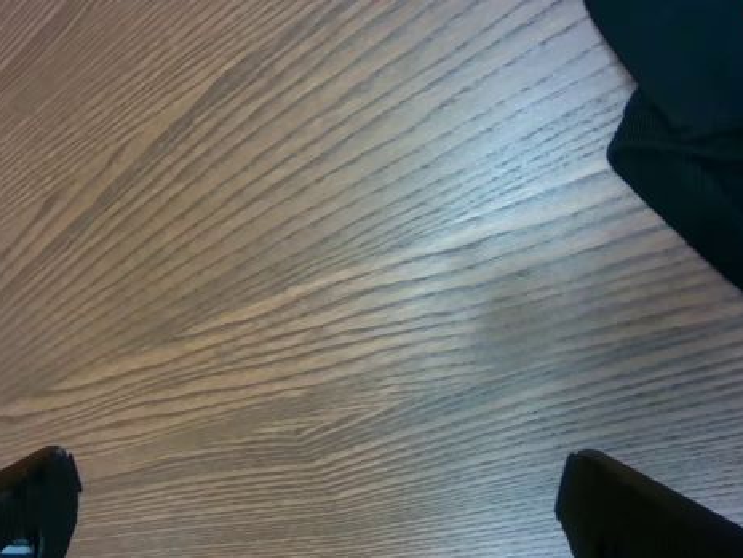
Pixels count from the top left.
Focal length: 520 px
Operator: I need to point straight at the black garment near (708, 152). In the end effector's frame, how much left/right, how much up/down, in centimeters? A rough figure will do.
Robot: right: 13 centimeters, up: 4 centimeters
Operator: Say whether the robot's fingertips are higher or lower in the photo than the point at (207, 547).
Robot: higher
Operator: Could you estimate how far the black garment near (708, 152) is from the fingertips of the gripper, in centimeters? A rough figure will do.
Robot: 18 centimeters
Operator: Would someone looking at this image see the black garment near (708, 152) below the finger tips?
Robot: no
